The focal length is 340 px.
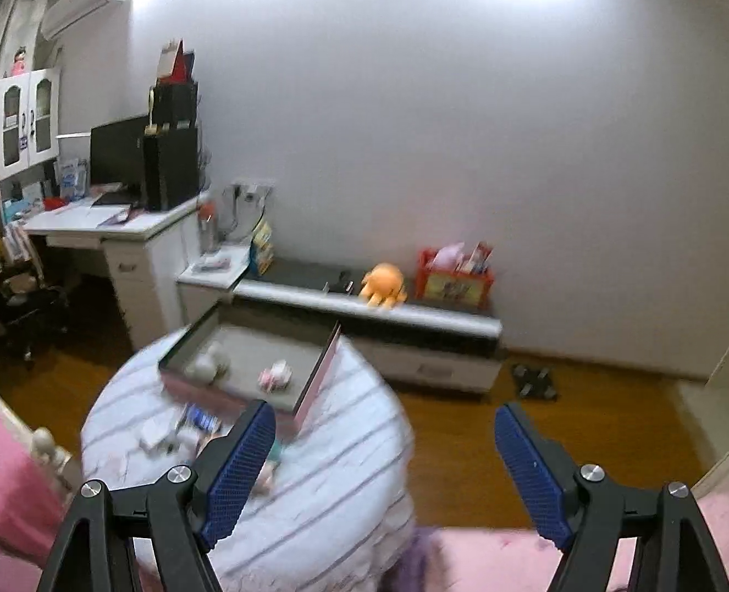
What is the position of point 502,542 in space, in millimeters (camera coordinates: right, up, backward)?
(262, -473, -484)

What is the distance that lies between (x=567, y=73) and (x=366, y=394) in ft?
5.149

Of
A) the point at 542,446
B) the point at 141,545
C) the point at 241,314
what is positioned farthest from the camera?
the point at 241,314

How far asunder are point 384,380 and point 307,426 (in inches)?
42.37

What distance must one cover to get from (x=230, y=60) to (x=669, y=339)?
10.235ft

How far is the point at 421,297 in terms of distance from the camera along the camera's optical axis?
1.507m

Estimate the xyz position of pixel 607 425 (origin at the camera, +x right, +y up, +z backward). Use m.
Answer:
(1.302, -0.678, -1.378)

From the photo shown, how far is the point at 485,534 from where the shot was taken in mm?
516

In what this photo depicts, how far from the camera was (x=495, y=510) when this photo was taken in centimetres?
101.9

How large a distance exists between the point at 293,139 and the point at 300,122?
8.6 cm

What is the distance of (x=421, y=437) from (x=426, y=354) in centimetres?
35.8

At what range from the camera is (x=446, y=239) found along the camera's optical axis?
1577 mm

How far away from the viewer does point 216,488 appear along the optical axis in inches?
2.70

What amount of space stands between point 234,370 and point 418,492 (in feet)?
2.875

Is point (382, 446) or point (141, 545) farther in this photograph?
point (382, 446)

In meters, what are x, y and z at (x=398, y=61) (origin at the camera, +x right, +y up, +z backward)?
(0.129, 1.010, -1.198)

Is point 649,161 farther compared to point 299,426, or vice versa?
point 649,161

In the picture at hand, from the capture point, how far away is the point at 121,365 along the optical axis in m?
1.441

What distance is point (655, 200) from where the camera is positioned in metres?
1.255

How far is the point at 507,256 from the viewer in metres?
1.570

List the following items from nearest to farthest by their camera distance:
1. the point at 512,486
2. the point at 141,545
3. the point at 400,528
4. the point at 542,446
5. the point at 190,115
the point at 542,446 < the point at 141,545 < the point at 400,528 < the point at 512,486 < the point at 190,115

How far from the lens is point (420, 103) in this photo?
1282 millimetres

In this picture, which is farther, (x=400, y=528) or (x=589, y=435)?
(x=589, y=435)
